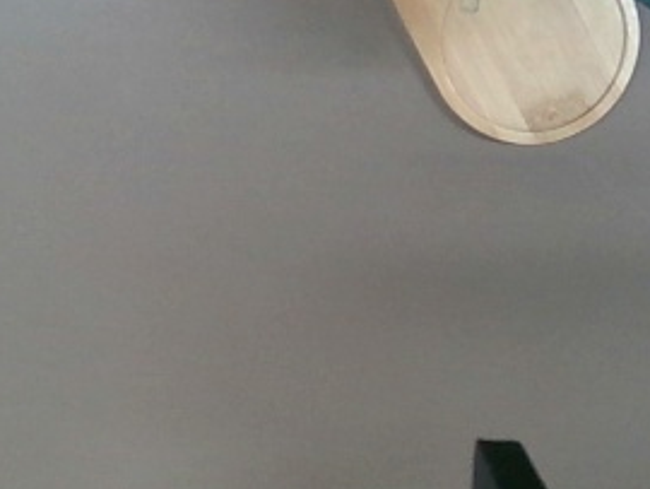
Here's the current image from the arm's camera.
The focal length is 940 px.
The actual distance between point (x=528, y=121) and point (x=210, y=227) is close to 22 centimeters.
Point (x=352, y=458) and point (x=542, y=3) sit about 33 centimeters from each other.
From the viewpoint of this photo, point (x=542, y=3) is 60 centimeters away.
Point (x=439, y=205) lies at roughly 63 centimeters from the camera.
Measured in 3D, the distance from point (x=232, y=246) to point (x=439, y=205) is 14 centimeters.
